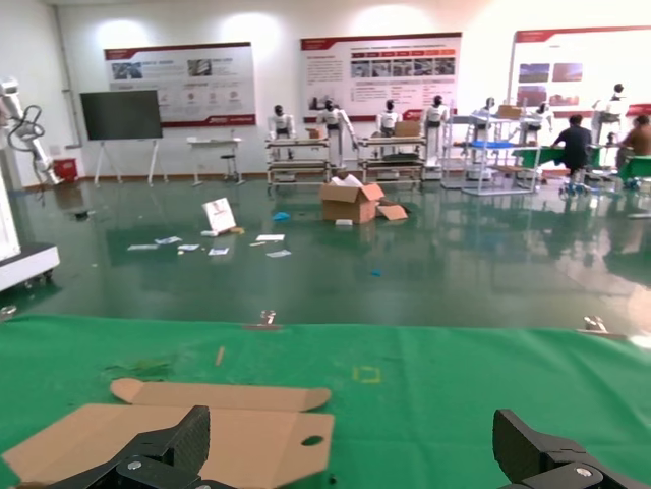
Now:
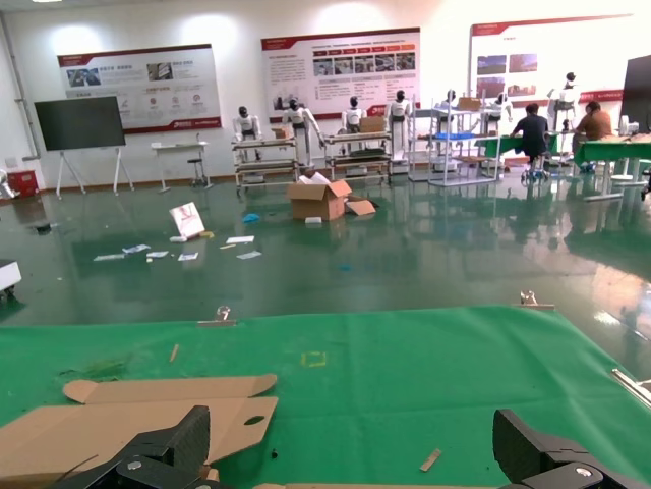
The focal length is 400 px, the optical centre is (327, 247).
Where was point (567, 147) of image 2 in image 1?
[610, 161]
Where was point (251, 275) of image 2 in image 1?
[280, 274]
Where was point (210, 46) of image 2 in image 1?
[249, 44]
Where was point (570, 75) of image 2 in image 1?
[618, 87]
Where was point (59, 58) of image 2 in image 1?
[105, 52]
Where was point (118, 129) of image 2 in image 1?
[156, 122]
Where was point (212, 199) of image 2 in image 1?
[242, 195]
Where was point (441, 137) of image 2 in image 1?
[478, 144]
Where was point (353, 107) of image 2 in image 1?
[388, 110]
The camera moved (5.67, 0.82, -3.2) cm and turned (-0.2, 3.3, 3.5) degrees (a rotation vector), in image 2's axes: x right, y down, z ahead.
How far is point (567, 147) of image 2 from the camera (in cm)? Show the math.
Match in image 1: (610, 161)
Lens distortion: small
Corrected for the turn = (610, 161) rotated by (0.2, -3.3, -3.5) degrees = (571, 147)
Shift in x = 571 − 567 = 4 px, too small to triangulate
Estimated depth ≈ 649.0 cm
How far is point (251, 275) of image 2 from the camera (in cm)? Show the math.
Match in image 1: (280, 274)
Lens distortion: small
Corrected for the turn = (280, 274) rotated by (0.2, -3.3, -3.5) degrees = (258, 276)
Shift in x = 258 − 251 = 7 px, too small to triangulate
Estimated depth ≈ 318.2 cm
